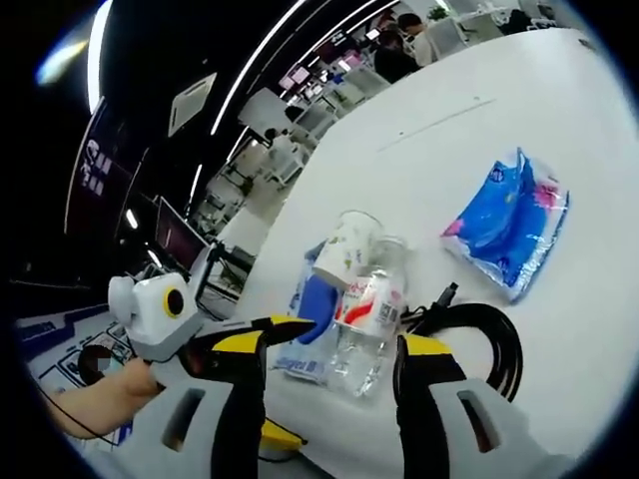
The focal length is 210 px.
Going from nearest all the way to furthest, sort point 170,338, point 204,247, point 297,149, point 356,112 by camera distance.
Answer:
point 170,338 < point 204,247 < point 356,112 < point 297,149

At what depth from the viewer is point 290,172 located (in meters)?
2.89

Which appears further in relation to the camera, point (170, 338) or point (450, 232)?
point (450, 232)

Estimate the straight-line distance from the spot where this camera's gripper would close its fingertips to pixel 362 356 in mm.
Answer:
96

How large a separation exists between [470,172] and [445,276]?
0.15m

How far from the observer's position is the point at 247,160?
4800 millimetres

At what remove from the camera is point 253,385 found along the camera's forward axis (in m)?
0.06

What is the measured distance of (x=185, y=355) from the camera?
142 mm

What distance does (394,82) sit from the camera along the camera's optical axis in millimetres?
1482

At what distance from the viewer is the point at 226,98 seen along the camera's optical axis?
11.861ft

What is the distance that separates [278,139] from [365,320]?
3003 mm

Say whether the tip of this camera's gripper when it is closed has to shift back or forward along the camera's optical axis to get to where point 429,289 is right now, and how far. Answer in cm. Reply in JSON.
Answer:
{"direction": "forward", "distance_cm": 6.4}

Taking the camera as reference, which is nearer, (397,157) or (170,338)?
(170,338)

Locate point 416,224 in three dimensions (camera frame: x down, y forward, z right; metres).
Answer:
(-0.025, 0.252, 0.113)

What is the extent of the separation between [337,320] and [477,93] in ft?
1.65

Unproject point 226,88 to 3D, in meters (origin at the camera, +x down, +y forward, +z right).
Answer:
(-3.444, 3.303, -2.276)

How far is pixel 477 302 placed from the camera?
0.478ft

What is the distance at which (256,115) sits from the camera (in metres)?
4.47

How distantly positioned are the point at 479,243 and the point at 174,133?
4.01m

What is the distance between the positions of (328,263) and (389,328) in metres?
0.09

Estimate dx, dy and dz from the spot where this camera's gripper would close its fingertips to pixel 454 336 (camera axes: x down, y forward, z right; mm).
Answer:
(26, 18, 98)

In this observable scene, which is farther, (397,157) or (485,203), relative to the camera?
(397,157)

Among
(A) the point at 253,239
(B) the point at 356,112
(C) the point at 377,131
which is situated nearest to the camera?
(C) the point at 377,131

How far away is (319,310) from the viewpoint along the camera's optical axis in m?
0.28

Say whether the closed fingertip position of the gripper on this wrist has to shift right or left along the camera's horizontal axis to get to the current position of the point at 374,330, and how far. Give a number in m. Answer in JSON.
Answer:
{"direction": "right", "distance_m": 0.029}

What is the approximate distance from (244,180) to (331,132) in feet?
15.37

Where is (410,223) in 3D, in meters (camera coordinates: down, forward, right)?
(-0.027, 0.261, 0.108)
